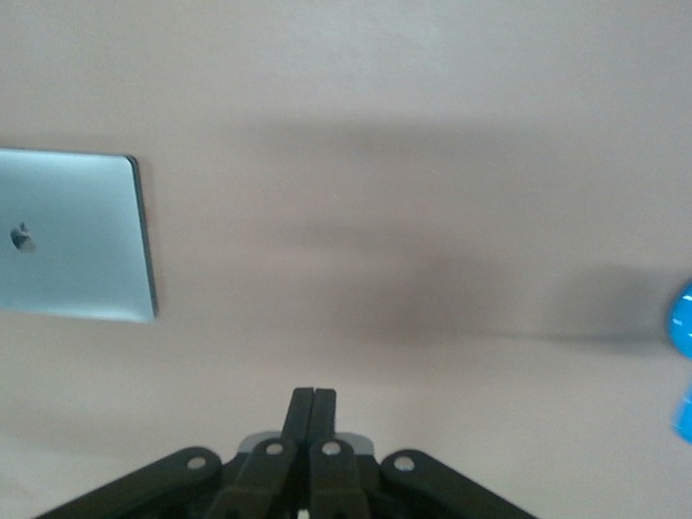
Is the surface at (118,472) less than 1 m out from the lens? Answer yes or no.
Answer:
Yes
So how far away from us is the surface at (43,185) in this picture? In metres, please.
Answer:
0.506
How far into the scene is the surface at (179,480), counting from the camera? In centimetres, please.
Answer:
10.3
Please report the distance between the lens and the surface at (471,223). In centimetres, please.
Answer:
49.6
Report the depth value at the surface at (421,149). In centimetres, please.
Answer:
46.8
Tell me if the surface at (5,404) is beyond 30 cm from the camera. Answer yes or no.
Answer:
Yes
